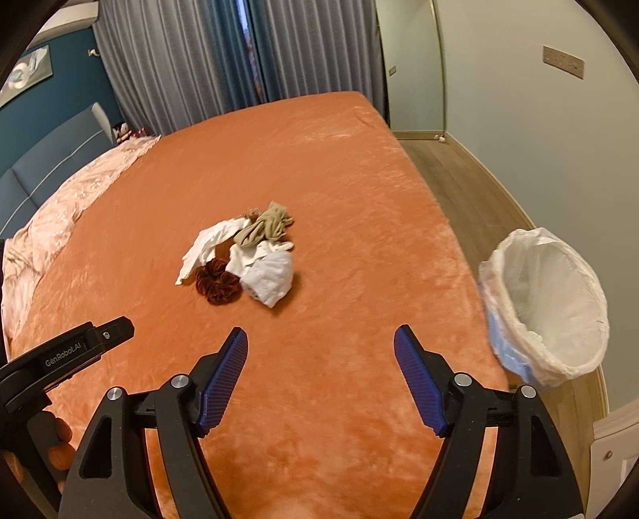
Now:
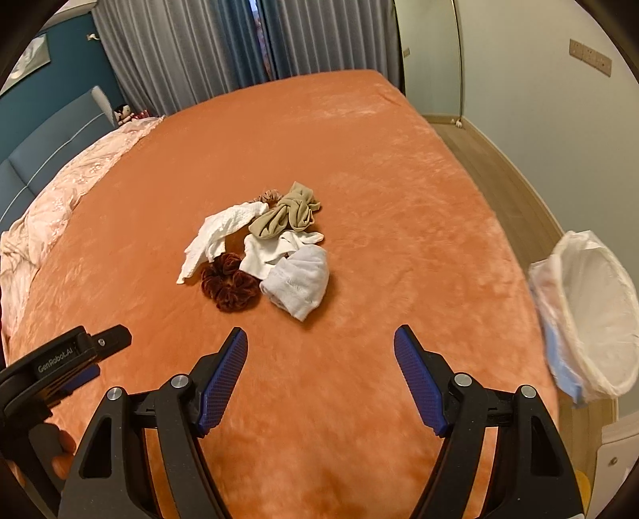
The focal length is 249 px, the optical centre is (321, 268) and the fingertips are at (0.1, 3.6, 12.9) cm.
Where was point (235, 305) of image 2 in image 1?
[222, 298]
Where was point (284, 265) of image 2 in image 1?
[258, 265]
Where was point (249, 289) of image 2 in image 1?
[232, 285]
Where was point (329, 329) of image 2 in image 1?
[293, 315]
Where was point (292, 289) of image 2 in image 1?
[263, 282]
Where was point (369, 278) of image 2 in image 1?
[327, 275]
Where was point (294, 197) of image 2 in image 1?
[270, 214]
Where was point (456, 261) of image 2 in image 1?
[401, 260]
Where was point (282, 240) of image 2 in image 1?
[259, 248]
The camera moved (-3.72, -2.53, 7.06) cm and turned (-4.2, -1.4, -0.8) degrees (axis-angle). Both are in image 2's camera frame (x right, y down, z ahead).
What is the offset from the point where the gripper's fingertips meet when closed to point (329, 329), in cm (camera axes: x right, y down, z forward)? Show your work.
Match in image 1: (293, 315)
Lens distortion: small
Corrected for the turn = (293, 315) rotated by (4.2, 1.4, 0.8) degrees = (299, 296)
Parallax in y = 296 − 329 = -33 px
Pixels from centre = 296 − 268 = 28 px
Depth = (focal length × move down − pixels from centre × move ahead) / parallax = (249 × (-2.53) − 28 × 7.06) / (-33) = (-629.97 − 197.68) / (-33) = -827.65 / (-33) = 25.1 cm
Right of the camera = (x − centre x) × depth / focal length = (329 − 321) × 25.1 / 249 = 0.8 cm
Down from the camera = (y − centre y) × depth / focal length = (329 − 268) × 25.1 / 249 = 6.1 cm
From the fingertips = (right, down, depth) − fingertips = (0.8, 6.1, 25.1) − (0.1, 3.6, 12.9) = (0.7, 2.5, 12.2) cm
Would the fingertips close on that exact spot? no
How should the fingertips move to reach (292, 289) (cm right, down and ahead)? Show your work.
Match in image 1: (263, 282)
Lens distortion: small
Corrected for the turn = (263, 282) rotated by (4.2, 1.4, 0.8) degrees = (269, 263)
Parallax in y = 263 − 289 = -26 px
Pixels from centre = 263 − 268 = -5 px
Depth = (focal length × move down − pixels from centre × move ahead) / parallax = (249 × (-2.53) − (-5) × 7.06) / (-26) = (-629.97 − (-35.3)) / (-26) = -594.67 / (-26) = 22.9 cm
Right of the camera = (x − centre x) × depth / focal length = (292 − 321) × 22.9 / 249 = -2.7 cm
Down from the camera = (y − centre y) × depth / focal length = (289 − 268) × 22.9 / 249 = 1.9 cm
From the fingertips = (right, down, depth) − fingertips = (-2.7, 1.9, 22.9) − (0.1, 3.6, 12.9) = (-2.8, -1.7, 10.0) cm
Would the fingertips close on that exact spot? no
